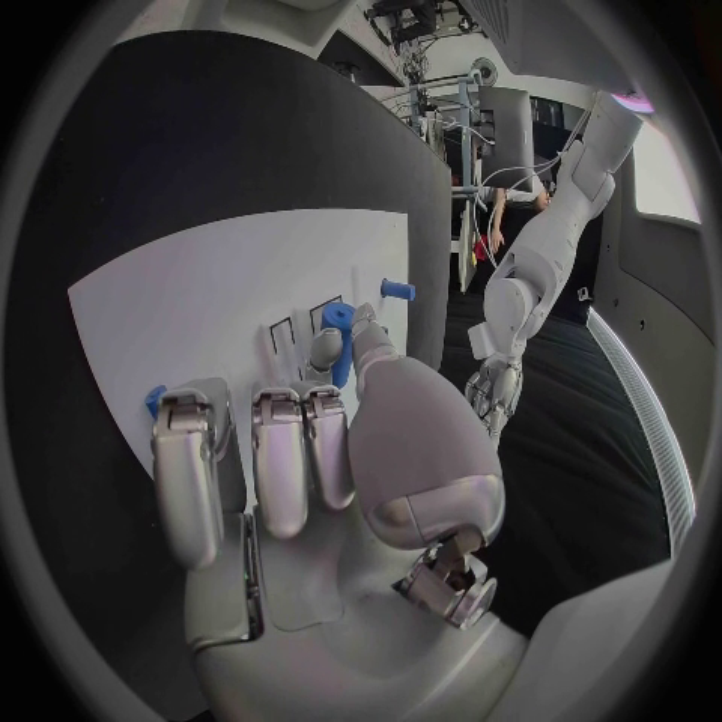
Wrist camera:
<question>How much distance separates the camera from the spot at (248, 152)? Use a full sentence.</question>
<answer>The camera is separated from the spot at (248, 152) by 10.2 centimeters.</answer>
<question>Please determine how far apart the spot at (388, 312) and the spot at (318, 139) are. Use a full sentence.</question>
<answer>A straight line from the spot at (388, 312) to the spot at (318, 139) would be 20.5 centimeters long.</answer>
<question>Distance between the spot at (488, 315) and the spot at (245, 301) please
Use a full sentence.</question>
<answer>A straight line from the spot at (488, 315) to the spot at (245, 301) would be 34.3 centimeters long.</answer>
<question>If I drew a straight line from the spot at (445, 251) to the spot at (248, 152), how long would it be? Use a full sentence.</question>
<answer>As the crow flies, the spot at (445, 251) to the spot at (248, 152) is 60.0 centimeters.</answer>
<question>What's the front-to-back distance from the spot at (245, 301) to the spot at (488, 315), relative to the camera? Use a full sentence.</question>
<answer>Relative to the camera, the spot at (488, 315) is deeper than the spot at (245, 301) by 16.6 centimeters.</answer>
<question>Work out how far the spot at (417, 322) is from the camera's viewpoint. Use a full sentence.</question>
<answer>Looking through the camera, the spot at (417, 322) is about 43.6 centimeters away.</answer>
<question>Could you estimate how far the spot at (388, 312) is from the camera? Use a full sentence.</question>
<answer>The estimated depth of the spot at (388, 312) from the camera is 29.7 centimeters.</answer>
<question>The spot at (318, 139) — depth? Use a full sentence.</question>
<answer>The range from the camera to the spot at (318, 139) is 14.3 centimeters.</answer>
